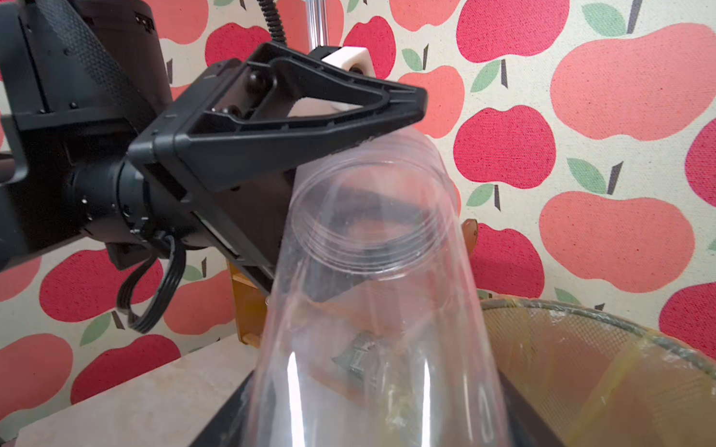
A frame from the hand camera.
Please determine whether the point at x=589, y=63 is closer to the camera than the point at x=237, y=36. True or false?
=> true
Tell me how far it is between the point at x=237, y=36 and the point at x=710, y=190. Roughly is fine.
=> ~89 centimeters
Nearer to camera: the point at x=594, y=177, or the point at x=690, y=435?
=> the point at x=690, y=435
